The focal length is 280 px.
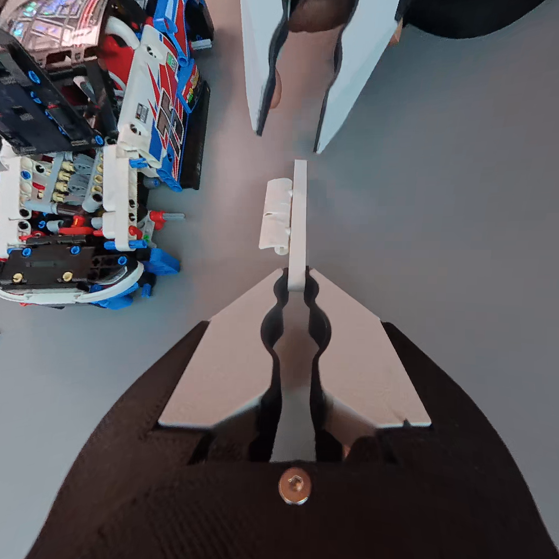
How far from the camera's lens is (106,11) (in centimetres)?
17.6

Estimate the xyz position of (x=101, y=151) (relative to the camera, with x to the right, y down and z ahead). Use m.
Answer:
(-0.111, -0.079, 0.189)

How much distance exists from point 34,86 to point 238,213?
0.12 meters

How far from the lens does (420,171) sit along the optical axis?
17.6 centimetres

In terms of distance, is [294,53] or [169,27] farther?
[294,53]

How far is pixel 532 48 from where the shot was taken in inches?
7.42

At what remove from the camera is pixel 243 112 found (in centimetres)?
22.5

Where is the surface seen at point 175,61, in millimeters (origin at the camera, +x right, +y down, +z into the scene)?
(-72, -153, 213)

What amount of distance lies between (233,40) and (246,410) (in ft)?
1.00

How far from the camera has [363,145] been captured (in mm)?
192

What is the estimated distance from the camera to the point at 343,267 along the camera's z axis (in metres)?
0.17

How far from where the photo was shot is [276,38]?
13.9cm

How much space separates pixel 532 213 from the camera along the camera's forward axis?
0.15 metres

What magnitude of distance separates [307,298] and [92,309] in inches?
6.08

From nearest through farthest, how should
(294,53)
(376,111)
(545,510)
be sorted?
(545,510)
(376,111)
(294,53)

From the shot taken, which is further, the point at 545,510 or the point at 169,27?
the point at 169,27

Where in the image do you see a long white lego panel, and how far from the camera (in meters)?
(299, 217), 0.150 meters

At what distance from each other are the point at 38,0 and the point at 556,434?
0.38 meters
